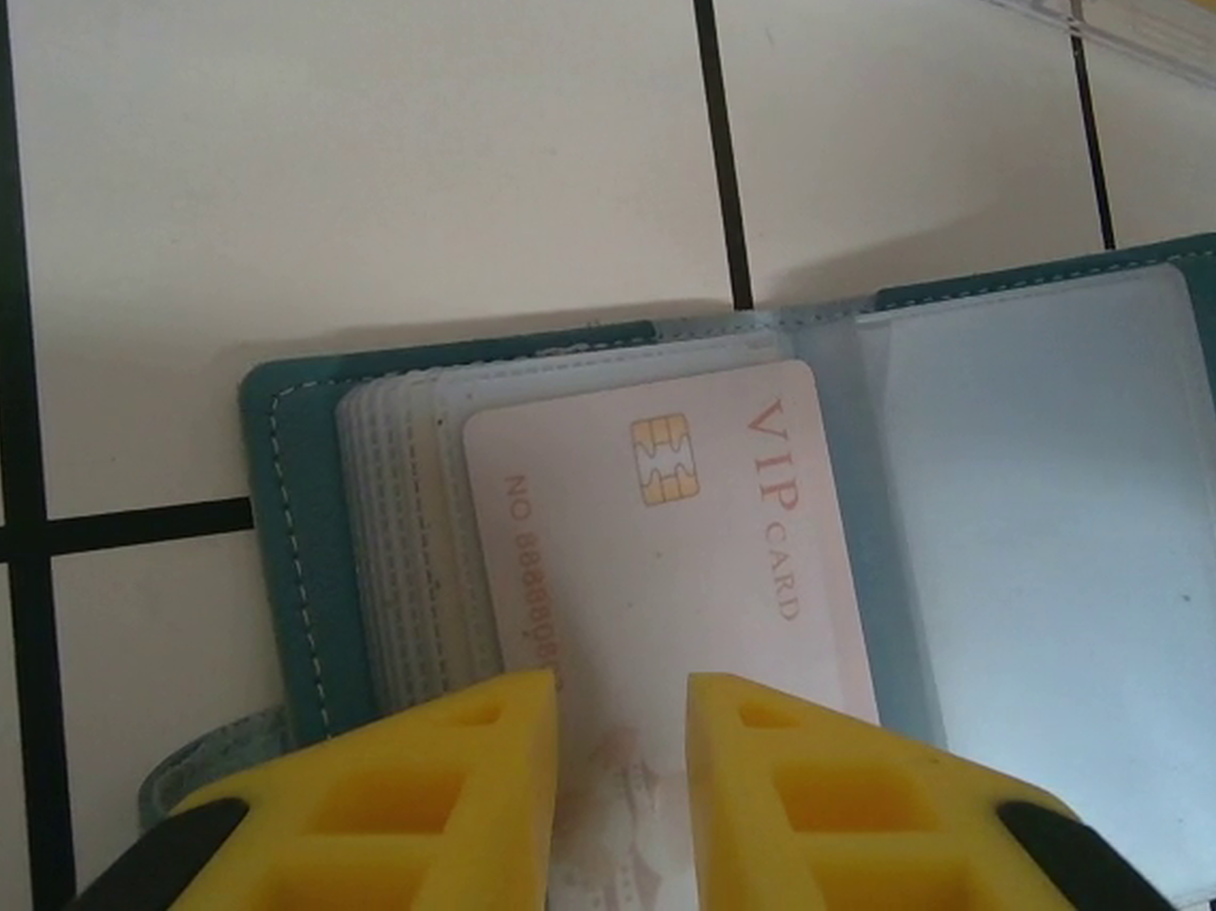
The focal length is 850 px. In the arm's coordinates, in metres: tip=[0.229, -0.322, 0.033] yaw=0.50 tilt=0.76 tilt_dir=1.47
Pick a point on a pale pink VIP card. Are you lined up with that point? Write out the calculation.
Pale pink VIP card: pixel (668, 549)
Where the gripper would land if lowered vertically: (580, 693)
Gap right in the picture ≈ 0.014 m
Gap up in the picture ≈ 0.017 m
Picture right, in the arm's axes = (cos(yaw), sin(yaw)) = (cos(0.50), sin(0.50)) = (0.878, 0.479)
Picture up, in the arm's axes = (-sin(yaw), cos(yaw)) = (-0.479, 0.878)
Move = gap right * picture right + gap up * picture up = 0.014 * (0.878, 0.479) + 0.017 * (-0.479, 0.878) = (0.004, 0.022) m
Goal = tip + move = (0.229, -0.322) + (0.004, 0.022) = (0.233, -0.300) m
Distance to move = sqrt(0.004^2 + 0.022^2) = 0.022 m
Lined up (within 0.02 m)? 0.022 >= 0.02, so no
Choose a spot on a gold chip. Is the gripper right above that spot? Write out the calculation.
Gold chip: pixel (664, 457)
Where the gripper would land if lowered vertically: (580, 693)
Gap right in the picture ≈ 0.013 m
Gap up in the picture ≈ 0.030 m
Picture right, in the arm's axes = (cos(yaw), sin(yaw)) = (cos(0.50), sin(0.50)) = (0.878, 0.479)
Picture up, in the arm's axes = (-sin(yaw), cos(yaw)) = (-0.479, 0.878)
Move = gap right * picture right + gap up * picture up = 0.013 * (0.878, 0.479) + 0.030 * (-0.479, 0.878) = (-0.003, 0.033) m
Goal = tip + move = (0.229, -0.322) + (-0.003, 0.033) = (0.226, -0.289) m
Distance to move = sqrt((-0.003)^2 + 0.033^2) = 0.033 m
Lined up (within 0.02 m)? 0.033 >= 0.02, so no
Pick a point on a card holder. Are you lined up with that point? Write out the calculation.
Card holder: pixel (1042, 530)
Where the gripper would land if lowered vertically: (580, 693)
Gap right in the picture ≈ 0.075 m
Gap up in the picture ≈ 0.021 m
Picture right, in the arm's axes = (cos(yaw), sin(yaw)) = (cos(0.50), sin(0.50)) = (0.878, 0.479)
Picture up, in the arm's axes = (-sin(yaw), cos(yaw)) = (-0.479, 0.878)
Move = gap right * picture right + gap up * picture up = 0.075 * (0.878, 0.479) + 0.021 * (-0.479, 0.878) = (0.056, 0.054) m
Goal = tip + move = (0.229, -0.322) + (0.056, 0.054) = (0.285, -0.268) m
Distance to move = sqrt(0.056^2 + 0.054^2) = 0.078 m
Lined up (within 0.02 m)? 0.078 >= 0.02, so no
